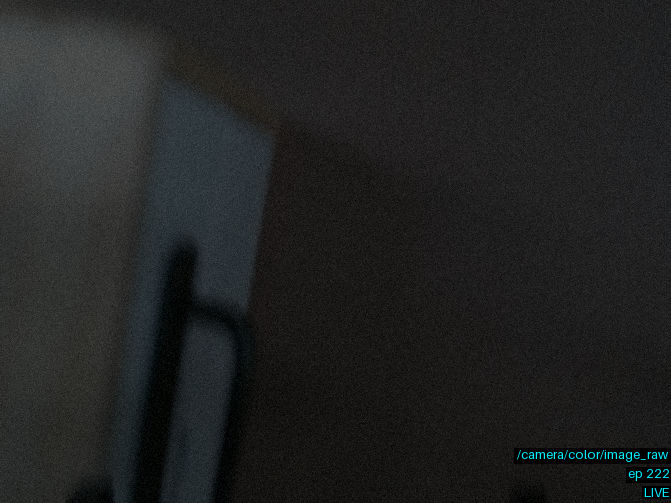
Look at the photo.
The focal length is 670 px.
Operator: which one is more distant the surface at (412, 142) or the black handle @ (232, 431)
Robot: the surface at (412, 142)
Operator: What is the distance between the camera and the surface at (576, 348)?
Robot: about 15.5 inches
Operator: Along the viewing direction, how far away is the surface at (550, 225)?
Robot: about 15.4 inches
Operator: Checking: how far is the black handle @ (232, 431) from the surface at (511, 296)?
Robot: about 8.2 inches
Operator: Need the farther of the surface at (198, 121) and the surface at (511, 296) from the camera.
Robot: the surface at (511, 296)
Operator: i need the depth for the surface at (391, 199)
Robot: about 15.7 inches
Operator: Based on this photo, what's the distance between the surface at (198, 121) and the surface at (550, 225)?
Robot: about 9.1 inches
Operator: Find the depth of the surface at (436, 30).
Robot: about 15.4 inches
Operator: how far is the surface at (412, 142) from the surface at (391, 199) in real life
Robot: about 1.4 inches
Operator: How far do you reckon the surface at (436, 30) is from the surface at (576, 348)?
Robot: about 8.0 inches
